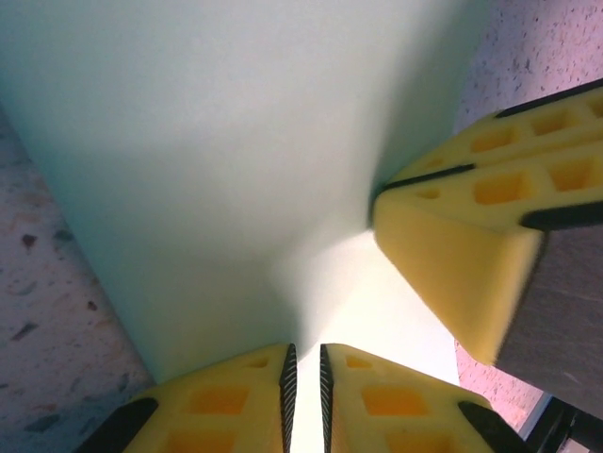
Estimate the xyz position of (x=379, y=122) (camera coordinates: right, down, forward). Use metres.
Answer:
(0.019, -0.025, 0.088)

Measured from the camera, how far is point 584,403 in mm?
72

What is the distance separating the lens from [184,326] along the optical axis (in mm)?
70

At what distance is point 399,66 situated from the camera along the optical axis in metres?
0.088

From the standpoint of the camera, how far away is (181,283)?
2.61 inches

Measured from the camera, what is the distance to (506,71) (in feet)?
0.413

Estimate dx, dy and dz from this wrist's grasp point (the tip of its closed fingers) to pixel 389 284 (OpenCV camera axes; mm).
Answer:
(26, -16, 19)

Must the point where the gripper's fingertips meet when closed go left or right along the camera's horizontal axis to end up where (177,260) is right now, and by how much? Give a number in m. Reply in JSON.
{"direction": "left", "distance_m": 0.023}

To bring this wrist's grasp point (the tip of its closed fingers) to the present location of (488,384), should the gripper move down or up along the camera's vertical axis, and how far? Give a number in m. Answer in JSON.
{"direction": "down", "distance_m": 0.057}

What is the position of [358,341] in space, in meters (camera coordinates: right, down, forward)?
(0.017, 0.035, 0.110)

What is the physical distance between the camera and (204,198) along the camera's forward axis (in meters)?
0.065

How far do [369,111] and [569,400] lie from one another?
0.073 meters

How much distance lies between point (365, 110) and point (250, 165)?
0.033m

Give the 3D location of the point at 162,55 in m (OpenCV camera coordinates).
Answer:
(-0.021, -0.025, 0.054)

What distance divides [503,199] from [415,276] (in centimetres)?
2.5

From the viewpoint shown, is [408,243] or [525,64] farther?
[525,64]

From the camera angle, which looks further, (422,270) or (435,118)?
(435,118)

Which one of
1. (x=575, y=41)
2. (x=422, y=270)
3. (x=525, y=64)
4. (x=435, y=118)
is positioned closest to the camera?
(x=422, y=270)

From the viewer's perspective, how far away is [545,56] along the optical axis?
14.3cm

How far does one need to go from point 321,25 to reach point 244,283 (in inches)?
2.07

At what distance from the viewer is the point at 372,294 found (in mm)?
107

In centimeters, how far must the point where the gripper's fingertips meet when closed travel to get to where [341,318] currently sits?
1.5

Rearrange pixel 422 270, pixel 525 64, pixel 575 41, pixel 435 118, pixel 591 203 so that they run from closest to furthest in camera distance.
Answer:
pixel 591 203 → pixel 422 270 → pixel 435 118 → pixel 525 64 → pixel 575 41

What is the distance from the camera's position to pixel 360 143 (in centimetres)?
8.6

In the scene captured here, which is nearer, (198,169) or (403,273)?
(198,169)

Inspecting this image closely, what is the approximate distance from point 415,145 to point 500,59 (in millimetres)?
52

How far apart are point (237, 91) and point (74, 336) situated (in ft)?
0.161
